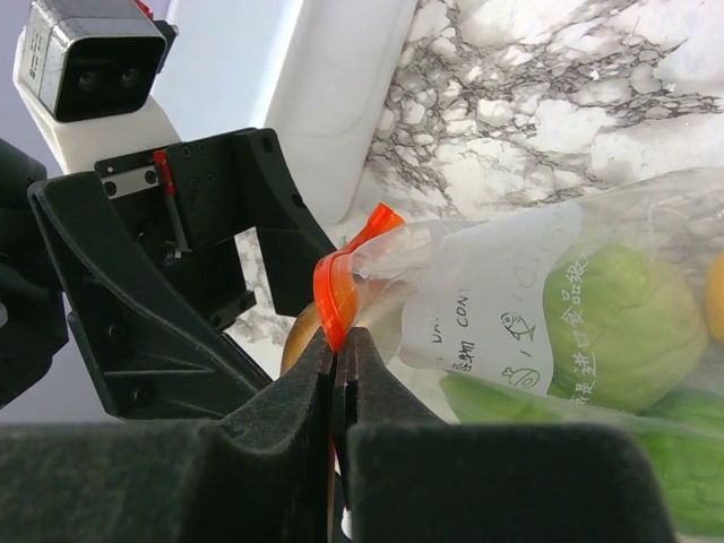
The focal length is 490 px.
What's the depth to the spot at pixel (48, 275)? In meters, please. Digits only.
0.257
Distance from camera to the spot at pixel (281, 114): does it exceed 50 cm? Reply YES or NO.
NO
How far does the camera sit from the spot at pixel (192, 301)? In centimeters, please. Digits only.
23.4
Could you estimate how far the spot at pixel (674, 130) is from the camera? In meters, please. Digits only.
0.314
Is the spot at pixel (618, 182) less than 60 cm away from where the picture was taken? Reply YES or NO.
YES
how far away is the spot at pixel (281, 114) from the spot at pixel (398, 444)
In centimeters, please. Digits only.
41.5
